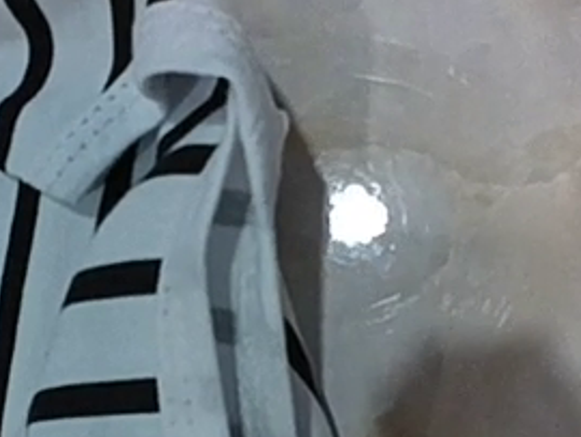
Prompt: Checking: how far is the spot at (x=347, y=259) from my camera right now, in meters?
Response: 0.127 m

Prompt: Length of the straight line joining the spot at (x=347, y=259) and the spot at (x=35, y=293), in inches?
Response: 2.4 in

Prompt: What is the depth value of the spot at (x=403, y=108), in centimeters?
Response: 13.0 cm

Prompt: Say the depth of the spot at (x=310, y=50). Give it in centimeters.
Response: 13.4 cm

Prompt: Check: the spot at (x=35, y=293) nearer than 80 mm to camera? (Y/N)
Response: N

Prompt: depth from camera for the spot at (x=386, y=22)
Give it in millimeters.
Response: 133 mm

